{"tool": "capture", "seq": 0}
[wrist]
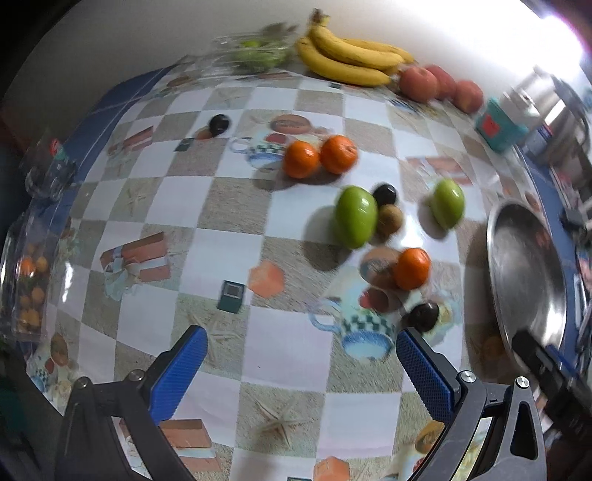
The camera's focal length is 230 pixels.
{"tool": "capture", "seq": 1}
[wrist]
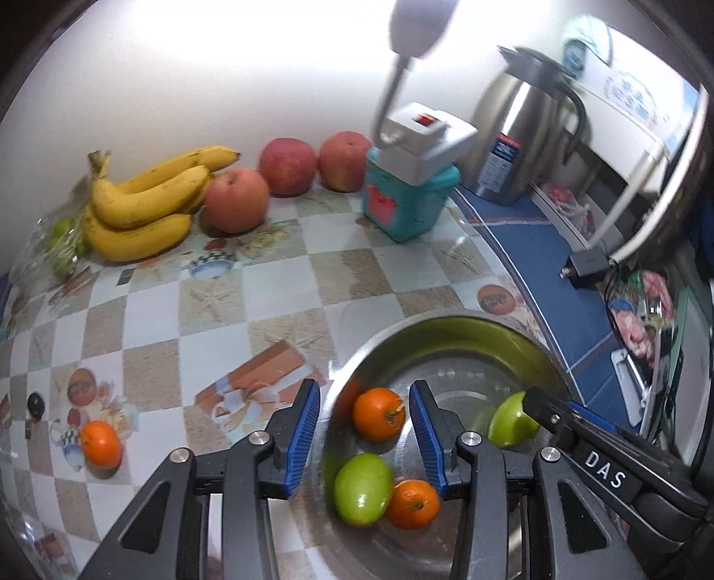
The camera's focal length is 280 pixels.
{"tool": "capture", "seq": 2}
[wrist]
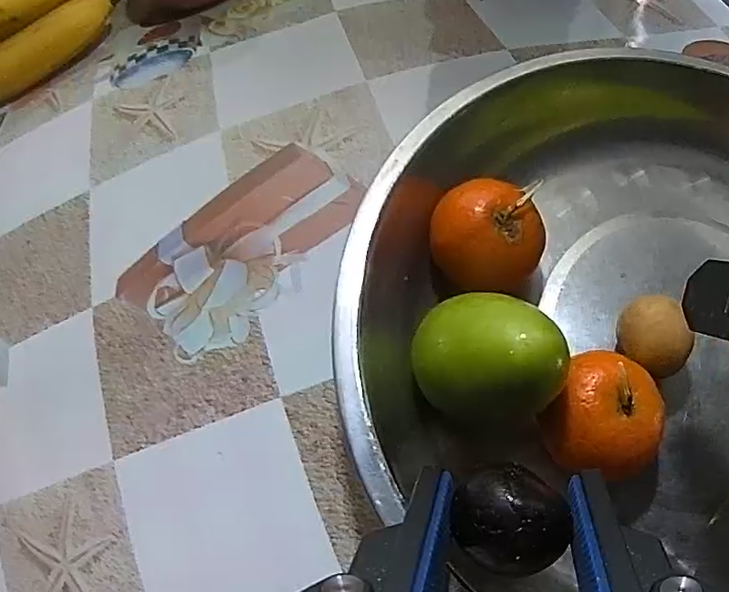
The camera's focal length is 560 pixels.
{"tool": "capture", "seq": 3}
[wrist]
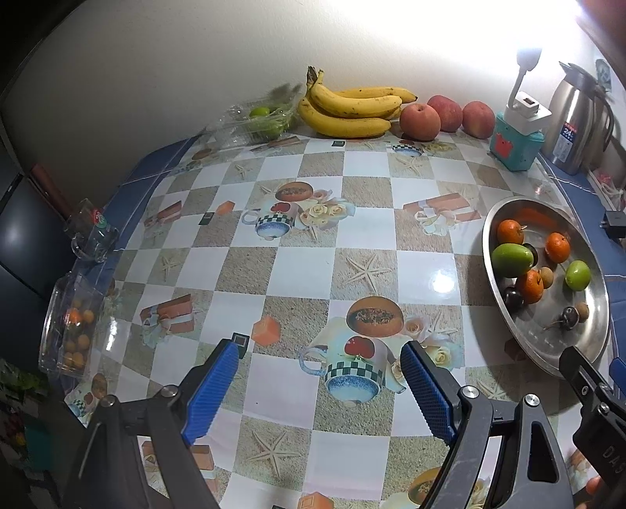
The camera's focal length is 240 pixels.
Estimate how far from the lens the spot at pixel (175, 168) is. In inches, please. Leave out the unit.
17.1

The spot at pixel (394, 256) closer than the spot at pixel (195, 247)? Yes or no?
Yes.

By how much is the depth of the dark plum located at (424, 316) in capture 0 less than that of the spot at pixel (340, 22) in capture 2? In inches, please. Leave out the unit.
3.9

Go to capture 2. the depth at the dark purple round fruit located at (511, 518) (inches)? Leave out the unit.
4.0

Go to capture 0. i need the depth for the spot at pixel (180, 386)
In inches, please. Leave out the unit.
2.9

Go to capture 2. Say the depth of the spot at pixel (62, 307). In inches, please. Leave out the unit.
8.2

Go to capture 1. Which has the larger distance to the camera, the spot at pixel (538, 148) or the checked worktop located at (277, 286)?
spot at pixel (538, 148)

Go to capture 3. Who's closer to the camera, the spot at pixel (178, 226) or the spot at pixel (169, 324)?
spot at pixel (169, 324)

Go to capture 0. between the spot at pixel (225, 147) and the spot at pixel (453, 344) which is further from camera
spot at pixel (225, 147)

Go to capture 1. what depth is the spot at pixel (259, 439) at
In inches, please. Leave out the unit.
2.9

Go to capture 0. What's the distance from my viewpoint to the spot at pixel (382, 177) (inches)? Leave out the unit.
8.8

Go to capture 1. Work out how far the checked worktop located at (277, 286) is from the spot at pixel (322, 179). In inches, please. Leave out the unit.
6.7

